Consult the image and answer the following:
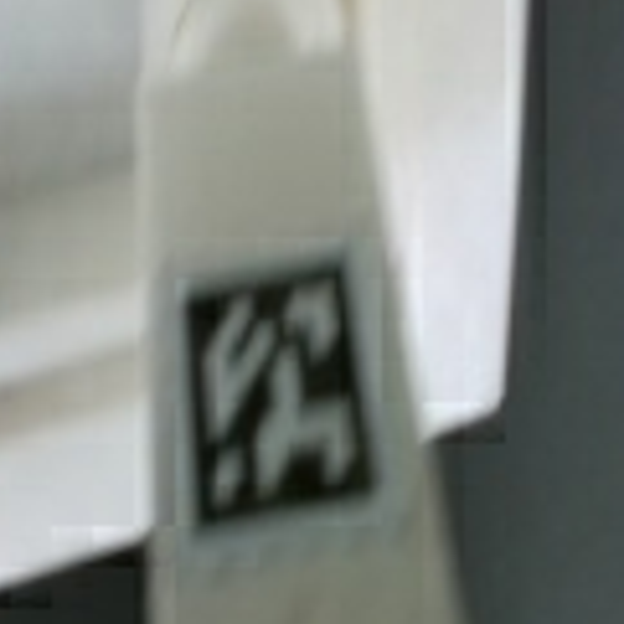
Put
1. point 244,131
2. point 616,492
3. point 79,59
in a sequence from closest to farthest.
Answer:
point 244,131
point 79,59
point 616,492

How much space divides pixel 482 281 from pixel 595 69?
0.044 m

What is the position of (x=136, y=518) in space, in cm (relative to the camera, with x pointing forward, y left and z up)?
(15.8, 3.5, -2.3)

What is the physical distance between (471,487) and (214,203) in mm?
128

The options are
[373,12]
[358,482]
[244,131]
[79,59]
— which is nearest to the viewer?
[358,482]

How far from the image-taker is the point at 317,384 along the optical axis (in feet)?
0.304

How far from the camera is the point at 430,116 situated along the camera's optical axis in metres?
0.141

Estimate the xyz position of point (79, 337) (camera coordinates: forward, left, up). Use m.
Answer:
(0.144, 0.042, -0.003)

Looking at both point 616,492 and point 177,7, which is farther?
point 616,492

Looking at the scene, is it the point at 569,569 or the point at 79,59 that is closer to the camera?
the point at 79,59

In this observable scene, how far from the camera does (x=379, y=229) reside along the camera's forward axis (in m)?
0.102

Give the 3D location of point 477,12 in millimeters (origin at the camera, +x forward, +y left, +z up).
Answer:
(136, -27, 27)

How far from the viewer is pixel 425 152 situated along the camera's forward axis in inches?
5.64

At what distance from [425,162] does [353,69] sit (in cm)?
3.3

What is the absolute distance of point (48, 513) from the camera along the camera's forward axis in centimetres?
15.4

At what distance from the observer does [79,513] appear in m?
0.155

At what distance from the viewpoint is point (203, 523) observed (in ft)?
0.281

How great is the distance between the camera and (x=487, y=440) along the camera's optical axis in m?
0.210

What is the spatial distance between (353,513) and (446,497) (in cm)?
13.4

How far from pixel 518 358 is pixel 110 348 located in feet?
0.339

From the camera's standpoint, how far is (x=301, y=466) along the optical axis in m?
0.088

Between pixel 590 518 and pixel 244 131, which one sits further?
pixel 590 518

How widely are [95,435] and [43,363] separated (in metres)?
0.012
